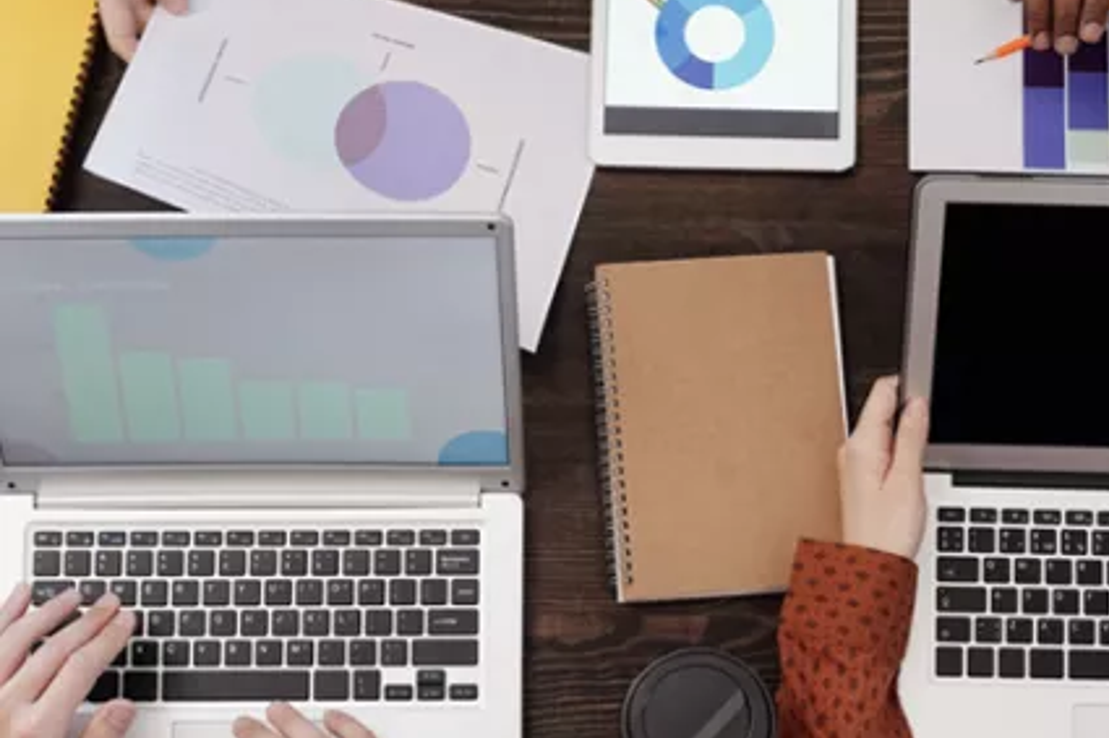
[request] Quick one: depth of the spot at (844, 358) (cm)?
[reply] around 140 cm
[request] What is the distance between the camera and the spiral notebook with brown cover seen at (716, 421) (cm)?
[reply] around 138 cm
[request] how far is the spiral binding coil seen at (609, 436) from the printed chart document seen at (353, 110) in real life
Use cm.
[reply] around 26 cm
